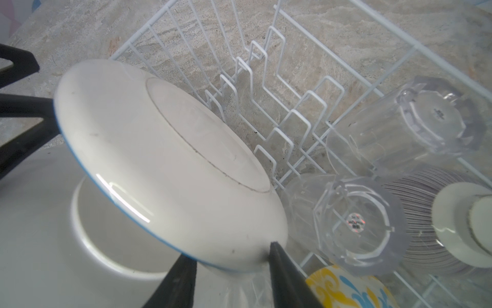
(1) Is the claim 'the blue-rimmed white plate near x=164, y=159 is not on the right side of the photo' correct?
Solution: Yes.
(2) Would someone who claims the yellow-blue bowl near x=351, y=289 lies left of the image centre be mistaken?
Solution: Yes.
